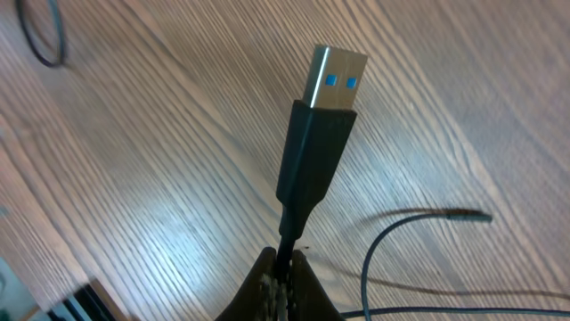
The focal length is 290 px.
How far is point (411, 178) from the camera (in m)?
0.248
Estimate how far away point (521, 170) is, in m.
0.241
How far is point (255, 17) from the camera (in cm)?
24.5
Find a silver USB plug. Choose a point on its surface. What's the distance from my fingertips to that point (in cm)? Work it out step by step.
Where the fingertips would meet: at (283, 263), depth ≈ 9.5 cm
Silver USB plug: at (337, 63), depth ≈ 7.3 cm
Ahead = object depth - fingertip depth = 7.3 - 9.5 = -2.2 cm
Right of the fingertips ≈ 1.4 cm
Down from the fingertips ≈ -5.8 cm
Distance = sqrt(ahead^2 + right^2 + down^2) = sqrt((-2.2)^2 + 1.4^2 + (-5.8)^2) = 6.4 cm
